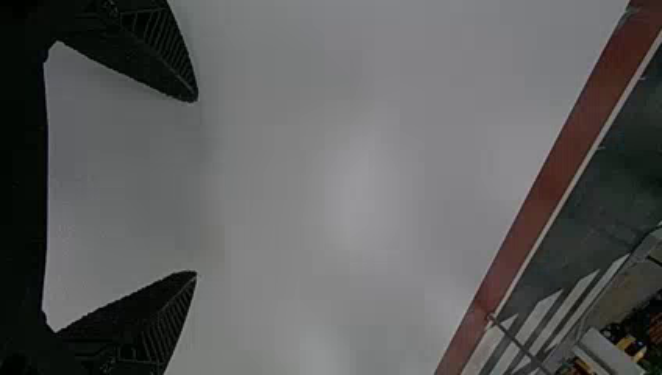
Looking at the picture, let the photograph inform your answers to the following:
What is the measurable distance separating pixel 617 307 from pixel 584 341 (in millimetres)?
1006

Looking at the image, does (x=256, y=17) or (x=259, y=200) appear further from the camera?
(x=259, y=200)

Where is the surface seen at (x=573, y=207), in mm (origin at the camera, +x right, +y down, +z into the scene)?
(2015, 174, 2783)

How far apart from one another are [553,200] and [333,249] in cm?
286.1

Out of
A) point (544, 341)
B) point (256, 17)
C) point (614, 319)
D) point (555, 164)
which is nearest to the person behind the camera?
point (256, 17)

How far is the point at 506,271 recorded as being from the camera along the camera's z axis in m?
2.873

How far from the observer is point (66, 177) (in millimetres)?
171

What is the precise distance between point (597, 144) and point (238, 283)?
9.740 feet

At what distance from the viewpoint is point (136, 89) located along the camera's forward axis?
0.166 metres

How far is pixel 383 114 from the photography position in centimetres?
25.0

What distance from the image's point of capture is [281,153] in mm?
226

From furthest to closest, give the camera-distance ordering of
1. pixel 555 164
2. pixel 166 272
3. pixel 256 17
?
pixel 555 164
pixel 166 272
pixel 256 17

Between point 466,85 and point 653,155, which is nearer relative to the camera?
point 466,85

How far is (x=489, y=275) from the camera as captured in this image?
2.742 m

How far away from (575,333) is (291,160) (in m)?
7.424

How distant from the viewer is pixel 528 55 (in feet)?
0.966

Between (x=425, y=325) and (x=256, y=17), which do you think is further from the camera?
(x=425, y=325)

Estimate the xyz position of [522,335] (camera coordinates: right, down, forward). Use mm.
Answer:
(2386, 1862, 4184)

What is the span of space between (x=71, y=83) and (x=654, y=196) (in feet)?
17.605

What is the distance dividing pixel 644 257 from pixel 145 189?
22.921 ft

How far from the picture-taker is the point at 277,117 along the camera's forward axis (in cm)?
21.0

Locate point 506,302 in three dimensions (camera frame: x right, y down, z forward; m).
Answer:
(1.696, 1.124, 3.246)

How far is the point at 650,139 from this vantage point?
2863 millimetres
